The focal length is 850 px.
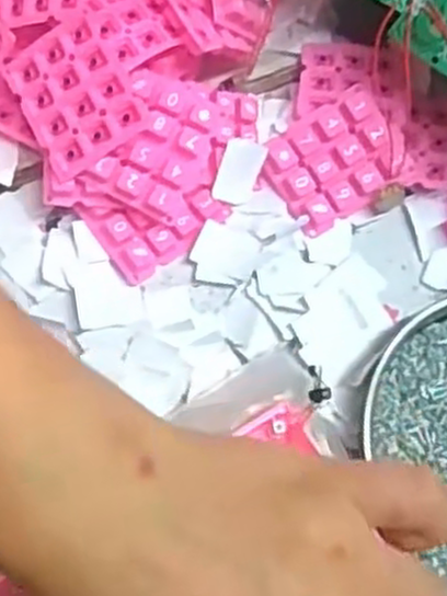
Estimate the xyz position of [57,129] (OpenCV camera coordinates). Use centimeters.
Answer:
(-7.3, -7.4, 36.1)

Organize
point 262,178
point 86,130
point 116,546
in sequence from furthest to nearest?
point 262,178 > point 86,130 > point 116,546

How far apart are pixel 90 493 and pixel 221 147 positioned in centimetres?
21.1

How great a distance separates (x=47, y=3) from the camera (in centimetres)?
35.8

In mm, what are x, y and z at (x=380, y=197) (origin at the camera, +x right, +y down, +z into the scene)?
(72, -47, 399)

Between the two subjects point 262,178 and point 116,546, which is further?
point 262,178

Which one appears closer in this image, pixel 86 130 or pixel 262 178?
pixel 86 130

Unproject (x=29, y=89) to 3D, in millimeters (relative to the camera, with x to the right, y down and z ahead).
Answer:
(-86, -93, 363)

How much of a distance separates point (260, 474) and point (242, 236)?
0.532ft

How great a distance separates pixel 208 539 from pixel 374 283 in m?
0.189

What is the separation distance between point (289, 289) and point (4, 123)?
0.505ft

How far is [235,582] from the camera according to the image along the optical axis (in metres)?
0.226

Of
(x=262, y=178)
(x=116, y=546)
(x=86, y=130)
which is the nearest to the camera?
(x=116, y=546)

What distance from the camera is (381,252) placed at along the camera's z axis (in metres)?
0.402

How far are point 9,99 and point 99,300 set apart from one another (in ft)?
0.342

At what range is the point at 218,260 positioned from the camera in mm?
387

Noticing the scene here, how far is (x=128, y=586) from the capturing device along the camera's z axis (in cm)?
22.3

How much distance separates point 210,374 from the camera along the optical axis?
367 millimetres

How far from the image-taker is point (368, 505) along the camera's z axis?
254 millimetres

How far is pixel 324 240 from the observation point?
0.400 meters

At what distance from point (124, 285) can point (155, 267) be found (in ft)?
0.053

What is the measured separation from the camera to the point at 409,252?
1.326 ft
